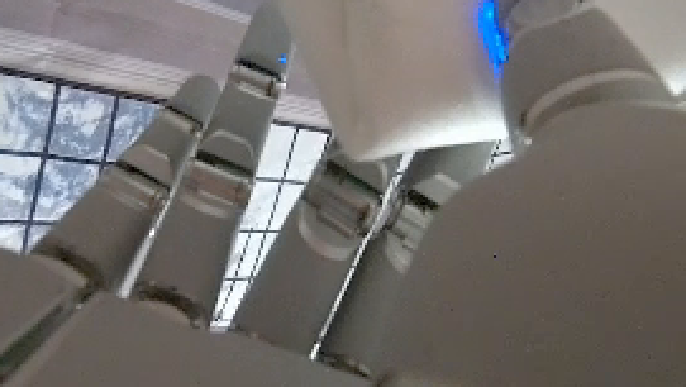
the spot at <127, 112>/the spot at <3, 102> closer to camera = the spot at <3, 102>
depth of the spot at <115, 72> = 51 cm
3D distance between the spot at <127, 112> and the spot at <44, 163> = 9 cm
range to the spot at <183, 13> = 53 cm
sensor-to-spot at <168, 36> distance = 53 cm
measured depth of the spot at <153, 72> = 53 cm
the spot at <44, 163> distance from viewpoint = 50 cm
